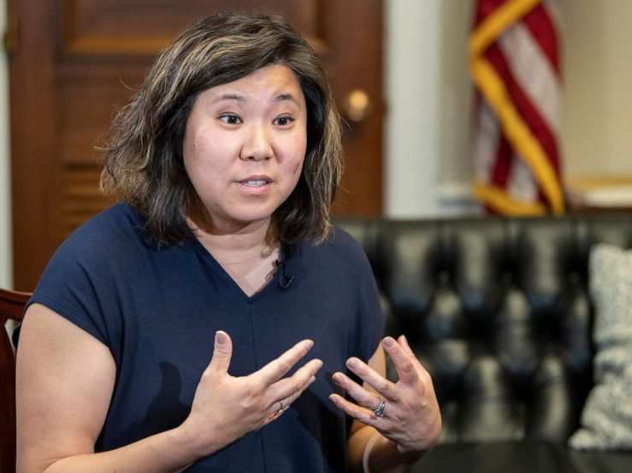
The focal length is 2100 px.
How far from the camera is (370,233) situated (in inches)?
202

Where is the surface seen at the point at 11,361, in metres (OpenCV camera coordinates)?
(-0.50, 0.21, 3.44)

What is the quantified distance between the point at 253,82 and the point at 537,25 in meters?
3.19

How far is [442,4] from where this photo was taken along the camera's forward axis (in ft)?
22.4

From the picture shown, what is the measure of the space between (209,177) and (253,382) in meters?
0.53

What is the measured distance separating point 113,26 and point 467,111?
1192 millimetres

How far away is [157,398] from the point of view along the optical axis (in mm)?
3042

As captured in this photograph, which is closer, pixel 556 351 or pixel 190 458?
pixel 190 458

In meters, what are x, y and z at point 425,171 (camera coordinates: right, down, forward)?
(0.36, -0.21, 6.97)

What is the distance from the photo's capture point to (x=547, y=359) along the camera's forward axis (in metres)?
5.07

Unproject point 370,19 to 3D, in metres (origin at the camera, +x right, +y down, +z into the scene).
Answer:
(0.18, -0.71, 6.87)

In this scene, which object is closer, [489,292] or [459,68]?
[489,292]

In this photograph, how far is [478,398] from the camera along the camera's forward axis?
5024 mm

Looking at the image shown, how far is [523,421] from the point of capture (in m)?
5.04

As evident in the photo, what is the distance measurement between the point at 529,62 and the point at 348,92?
920mm

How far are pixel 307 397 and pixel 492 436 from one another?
70.8 inches

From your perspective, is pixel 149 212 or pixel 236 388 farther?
pixel 149 212

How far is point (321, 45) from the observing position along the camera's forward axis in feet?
22.5

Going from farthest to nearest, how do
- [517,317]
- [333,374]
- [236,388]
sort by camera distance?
1. [517,317]
2. [333,374]
3. [236,388]

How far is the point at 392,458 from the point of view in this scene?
3278 millimetres

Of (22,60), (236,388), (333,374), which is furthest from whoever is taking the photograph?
(22,60)

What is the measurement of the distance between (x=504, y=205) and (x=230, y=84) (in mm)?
3304

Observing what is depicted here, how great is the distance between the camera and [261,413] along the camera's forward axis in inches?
107
